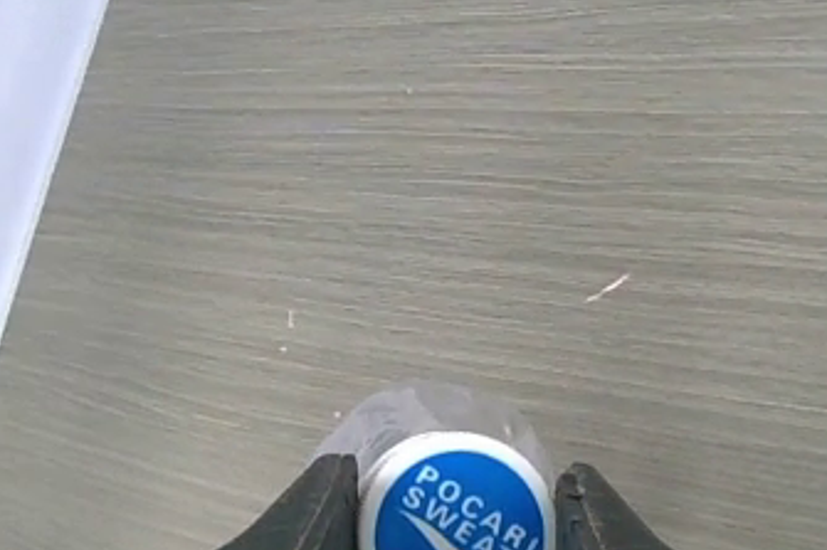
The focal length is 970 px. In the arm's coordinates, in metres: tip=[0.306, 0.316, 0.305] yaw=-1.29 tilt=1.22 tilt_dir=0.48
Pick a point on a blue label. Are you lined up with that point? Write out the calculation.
Blue label: at (460, 541)
Spot straight below the gripper: (454, 485)
Gap right in the image: about 0.007 m
Gap up in the image: about -0.009 m
Image right, in the arm's axes = (cos(yaw), sin(yaw)) = (cos(-1.29), sin(-1.29)) = (0.277, -0.961)
Image up, in the arm's axes = (-sin(yaw), cos(yaw)) = (0.961, 0.277)
Move = gap right * image right + gap up * image up = 0.007 * (0.277, -0.961) + (-0.009) * (0.961, 0.277) = (-0.007, -0.009) m
New position = tip + move = (0.306, 0.316) + (-0.007, -0.009) = (0.299, 0.307) m
Distance to move = sqrt((-0.007)^2 + (-0.009)^2) = 0.011 m
Lined up (within 0.02 m)? 0.011 < 0.02, so yes
